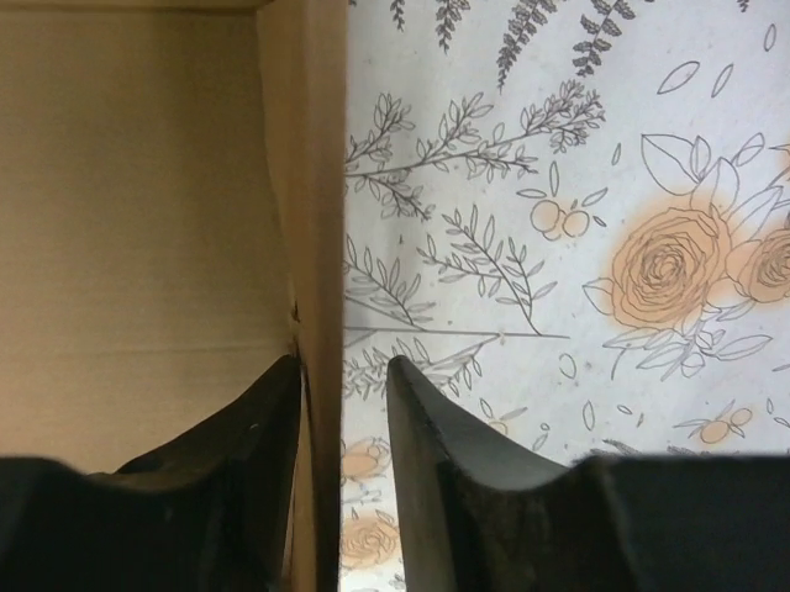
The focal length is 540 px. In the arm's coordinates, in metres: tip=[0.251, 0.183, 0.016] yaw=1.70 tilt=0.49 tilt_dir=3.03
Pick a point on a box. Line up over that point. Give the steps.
Box: at (80, 148)
Going straight down, the gripper lands at: (337, 344)
Error right in the picture ~ -0.063 m
Error up in the picture ~ 0.060 m
Picture right, in the arm's axes = (cos(yaw), sin(yaw)) = (cos(1.70), sin(1.70)) = (-0.129, 0.992)
Picture up, in the arm's axes = (-sin(yaw), cos(yaw)) = (-0.992, -0.129)
Move = error right * picture right + error up * picture up = -0.063 * (-0.129, 0.992) + 0.060 * (-0.992, -0.129) = (-0.051, -0.070) m
Goal = tip + move = (0.251, 0.183) + (-0.051, -0.070) = (0.200, 0.113) m
Distance to move = sqrt((-0.051)**2 + (-0.070)**2) = 0.087 m
Lined up before moving (within 0.02 m)? 0.087 >= 0.02, so no
